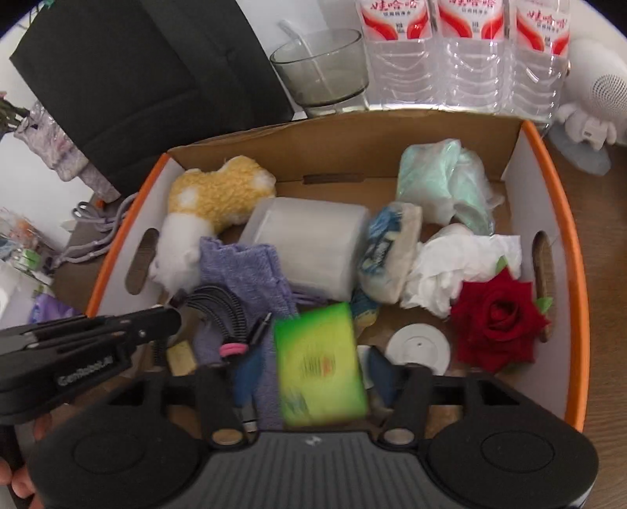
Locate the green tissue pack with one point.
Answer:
(319,364)

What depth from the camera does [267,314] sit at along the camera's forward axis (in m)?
0.192

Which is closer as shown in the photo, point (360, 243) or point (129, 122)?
point (360, 243)

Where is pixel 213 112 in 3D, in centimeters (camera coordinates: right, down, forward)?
(-8.7, -14.6, 20.8)

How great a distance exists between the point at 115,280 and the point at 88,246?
0.813 ft

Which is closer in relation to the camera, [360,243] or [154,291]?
[360,243]

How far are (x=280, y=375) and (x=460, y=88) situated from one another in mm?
265

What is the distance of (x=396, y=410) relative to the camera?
6.7cm

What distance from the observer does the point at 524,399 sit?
0.198ft

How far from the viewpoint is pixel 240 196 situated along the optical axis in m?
0.222

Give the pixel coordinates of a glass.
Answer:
(321,67)

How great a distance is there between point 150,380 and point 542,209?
0.688 ft

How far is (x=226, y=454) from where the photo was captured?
49 millimetres

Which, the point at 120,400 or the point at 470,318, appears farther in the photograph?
the point at 470,318

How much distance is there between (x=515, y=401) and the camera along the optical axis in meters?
0.061

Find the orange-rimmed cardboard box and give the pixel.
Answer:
[564, 219]

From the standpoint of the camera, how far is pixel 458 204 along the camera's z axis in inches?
6.39

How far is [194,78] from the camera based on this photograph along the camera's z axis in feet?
0.570

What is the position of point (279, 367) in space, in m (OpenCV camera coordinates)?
(-0.017, 0.041, 0.135)

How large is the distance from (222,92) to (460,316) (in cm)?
24.7

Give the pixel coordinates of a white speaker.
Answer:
(596, 98)
